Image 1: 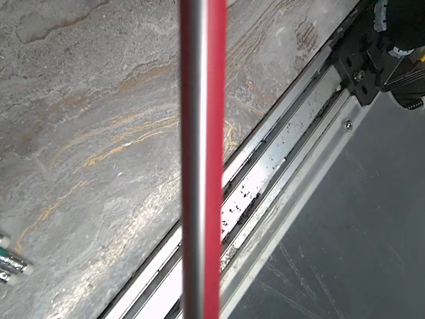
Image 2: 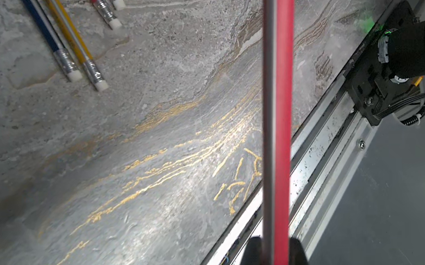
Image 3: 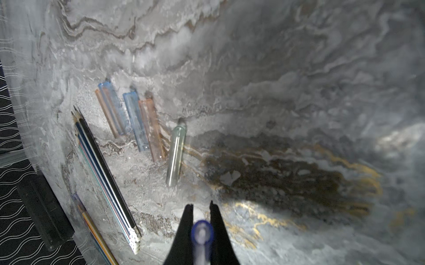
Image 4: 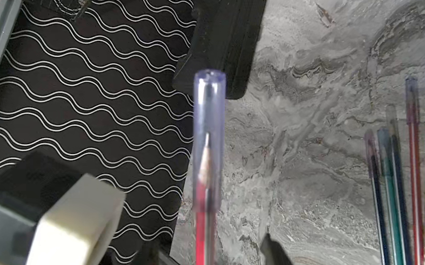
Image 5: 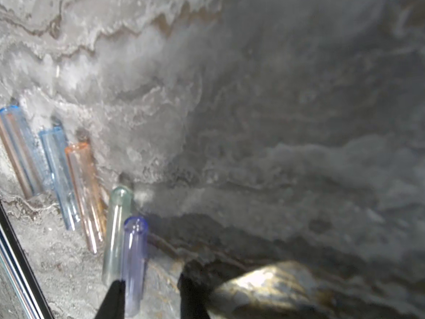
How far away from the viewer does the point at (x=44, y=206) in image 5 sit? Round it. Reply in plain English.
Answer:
13 centimeters, roughly.
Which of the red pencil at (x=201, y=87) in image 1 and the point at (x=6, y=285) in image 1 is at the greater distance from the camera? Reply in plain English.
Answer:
The farther one is the point at (x=6, y=285) in image 1.
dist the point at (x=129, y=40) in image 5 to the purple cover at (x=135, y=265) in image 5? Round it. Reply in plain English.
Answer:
Around 8 centimeters, point to point.
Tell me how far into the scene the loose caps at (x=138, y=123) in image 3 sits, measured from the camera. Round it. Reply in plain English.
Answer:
Looks like 13 centimeters.
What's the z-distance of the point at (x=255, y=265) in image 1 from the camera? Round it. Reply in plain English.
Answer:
It's 30 centimeters away.
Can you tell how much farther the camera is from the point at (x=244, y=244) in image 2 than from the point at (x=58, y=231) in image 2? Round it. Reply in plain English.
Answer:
Close to 5 centimeters.
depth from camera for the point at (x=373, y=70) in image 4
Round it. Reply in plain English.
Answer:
Approximately 36 centimeters.
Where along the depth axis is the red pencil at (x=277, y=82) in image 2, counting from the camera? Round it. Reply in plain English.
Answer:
Roughly 7 centimeters.
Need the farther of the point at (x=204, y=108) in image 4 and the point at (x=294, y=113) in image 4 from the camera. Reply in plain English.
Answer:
Probably the point at (x=294, y=113) in image 4.
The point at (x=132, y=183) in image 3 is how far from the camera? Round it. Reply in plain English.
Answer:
It's about 17 centimeters away.
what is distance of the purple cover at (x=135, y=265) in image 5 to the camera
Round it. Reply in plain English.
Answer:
10 centimeters or so.
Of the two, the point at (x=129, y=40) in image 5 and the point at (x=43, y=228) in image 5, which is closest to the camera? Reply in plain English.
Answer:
The point at (x=129, y=40) in image 5 is closest.
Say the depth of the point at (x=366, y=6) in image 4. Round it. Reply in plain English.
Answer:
38 centimeters from the camera.
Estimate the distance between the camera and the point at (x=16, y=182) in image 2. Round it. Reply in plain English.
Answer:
Estimated at 19 centimeters.
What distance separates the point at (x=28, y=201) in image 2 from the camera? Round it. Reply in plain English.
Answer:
Estimated at 19 centimeters.
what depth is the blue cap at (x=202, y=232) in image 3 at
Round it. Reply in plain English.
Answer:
Roughly 7 centimeters from the viewpoint.
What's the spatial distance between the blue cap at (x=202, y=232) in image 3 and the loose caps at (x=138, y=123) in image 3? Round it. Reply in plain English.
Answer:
That's roughly 10 centimeters.
